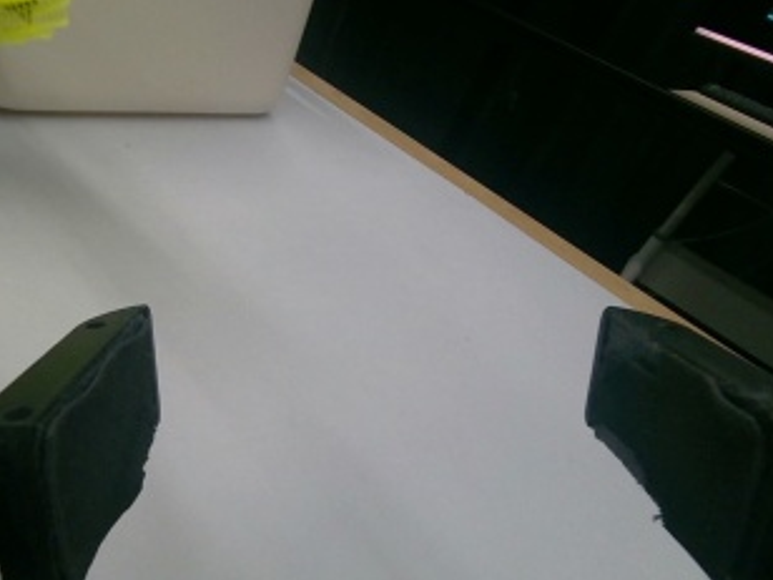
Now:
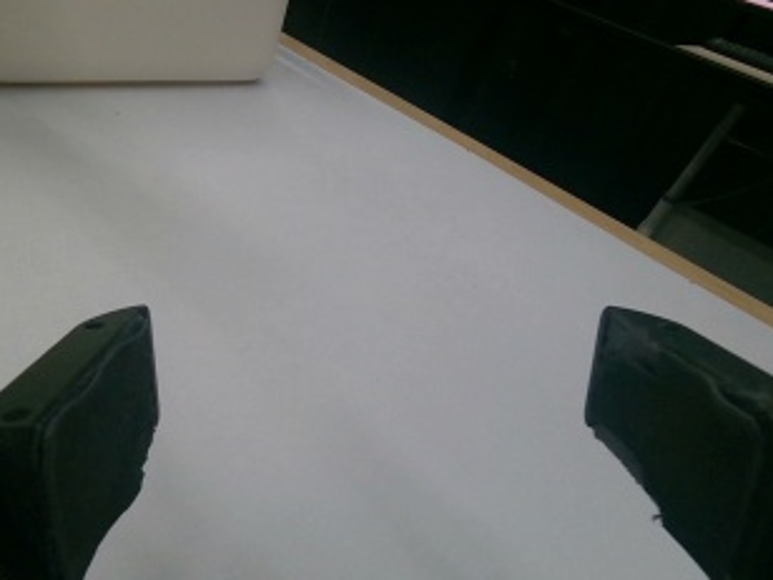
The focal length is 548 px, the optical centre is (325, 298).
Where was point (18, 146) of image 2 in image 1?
[30, 178]
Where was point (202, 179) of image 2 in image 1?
[206, 217]
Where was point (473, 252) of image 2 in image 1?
[464, 301]
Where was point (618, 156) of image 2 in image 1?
[612, 191]
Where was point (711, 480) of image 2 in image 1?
on the gripper
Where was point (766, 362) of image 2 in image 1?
hidden
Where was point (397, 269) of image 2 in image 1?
[391, 318]
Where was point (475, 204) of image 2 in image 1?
[469, 250]
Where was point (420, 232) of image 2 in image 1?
[415, 279]
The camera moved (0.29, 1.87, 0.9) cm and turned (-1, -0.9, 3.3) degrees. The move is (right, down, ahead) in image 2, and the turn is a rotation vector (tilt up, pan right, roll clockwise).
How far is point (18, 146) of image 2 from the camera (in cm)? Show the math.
Same point in image 1: (30, 178)
Lens distortion: small
Corrected for the turn = (30, 178) rotated by (1, 0.9, -3.3) degrees = (33, 186)
Shift in y = 186 − 146 = 40 px
Pixels from centre = 186 − 298 = -112 px
Depth = (focal length × move down − pixels from centre × move ahead) / shift = (548 × 1.87 − (-112) × 0.9) / 40 = (1024.76 − (-100.8)) / 40 = 1125.56 / 40 = 28.1 cm
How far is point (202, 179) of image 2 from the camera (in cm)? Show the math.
Same point in image 1: (206, 217)
Lens distortion: small
Corrected for the turn = (206, 217) rotated by (1, 0.9, -3.3) degrees = (210, 214)
Shift in y = 214 − 179 = 35 px
Pixels from centre = 214 − 298 = -84 px
Depth = (focal length × move down − pixels from centre × move ahead) / shift = (548 × 1.87 − (-84) × 0.9) / 35 = (1024.76 − (-75.6)) / 35 = 1100.36 / 35 = 31.4 cm
